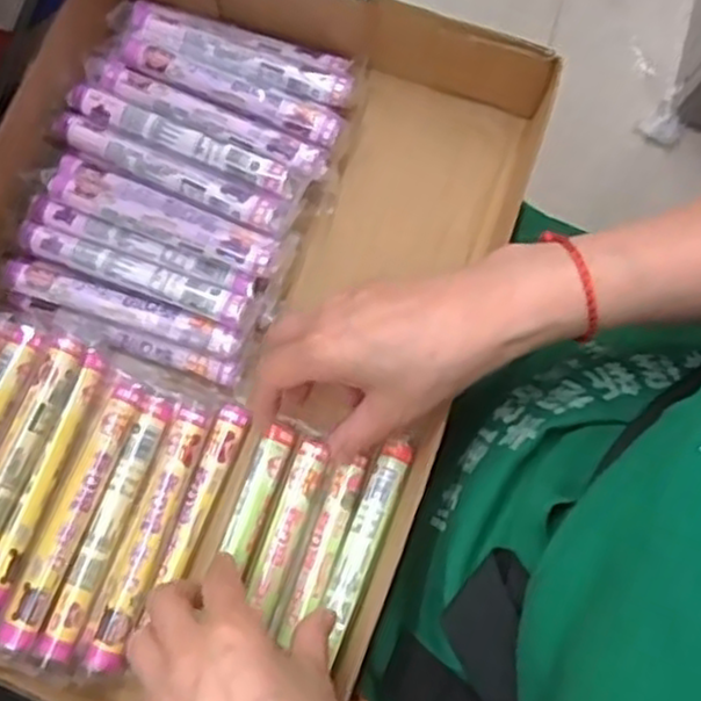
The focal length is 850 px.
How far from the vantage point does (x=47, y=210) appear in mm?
488

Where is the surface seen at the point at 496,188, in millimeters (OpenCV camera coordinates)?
(85, -96, 510)

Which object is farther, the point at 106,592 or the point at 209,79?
the point at 209,79

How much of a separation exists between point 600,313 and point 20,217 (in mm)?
330

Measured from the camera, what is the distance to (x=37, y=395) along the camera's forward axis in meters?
0.430

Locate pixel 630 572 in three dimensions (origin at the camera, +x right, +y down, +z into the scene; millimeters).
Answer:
(89, 71, 275)

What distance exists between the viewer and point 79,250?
47.5cm

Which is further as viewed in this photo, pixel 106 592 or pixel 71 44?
pixel 71 44

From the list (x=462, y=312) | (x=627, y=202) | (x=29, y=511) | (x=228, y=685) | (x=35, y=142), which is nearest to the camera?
(x=228, y=685)

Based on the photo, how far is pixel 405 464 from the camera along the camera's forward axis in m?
0.460

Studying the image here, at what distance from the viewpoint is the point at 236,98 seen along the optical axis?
503 millimetres

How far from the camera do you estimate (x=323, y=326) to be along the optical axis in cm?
40.4

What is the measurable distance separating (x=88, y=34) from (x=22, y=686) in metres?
0.374

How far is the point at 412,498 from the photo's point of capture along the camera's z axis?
46.4 cm

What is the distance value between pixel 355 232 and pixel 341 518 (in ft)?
0.570

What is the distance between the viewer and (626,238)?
38.0cm

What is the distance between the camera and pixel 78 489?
425 mm

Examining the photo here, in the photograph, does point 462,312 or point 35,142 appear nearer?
point 462,312

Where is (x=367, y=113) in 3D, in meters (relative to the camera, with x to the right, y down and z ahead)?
(0.010, -0.149, 0.536)

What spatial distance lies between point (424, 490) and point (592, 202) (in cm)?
96.2

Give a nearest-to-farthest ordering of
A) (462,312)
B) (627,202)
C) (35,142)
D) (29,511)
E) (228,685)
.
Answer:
(228,685) < (462,312) < (29,511) < (35,142) < (627,202)

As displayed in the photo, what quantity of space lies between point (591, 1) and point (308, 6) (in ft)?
3.510

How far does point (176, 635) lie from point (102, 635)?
0.075m
